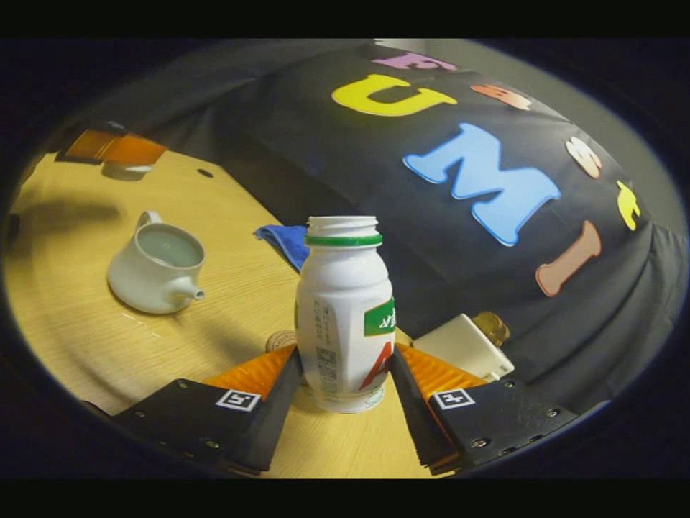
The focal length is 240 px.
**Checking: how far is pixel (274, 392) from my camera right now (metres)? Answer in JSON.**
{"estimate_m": 0.081}

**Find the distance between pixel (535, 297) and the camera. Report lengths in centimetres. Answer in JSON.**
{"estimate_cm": 42.4}

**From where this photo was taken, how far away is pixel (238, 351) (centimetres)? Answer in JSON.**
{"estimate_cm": 17.1}

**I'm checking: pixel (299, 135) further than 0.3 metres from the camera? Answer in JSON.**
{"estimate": true}

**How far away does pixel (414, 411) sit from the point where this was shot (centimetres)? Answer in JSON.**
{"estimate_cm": 7.7}

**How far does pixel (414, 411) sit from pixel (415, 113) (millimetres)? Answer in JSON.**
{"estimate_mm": 667}

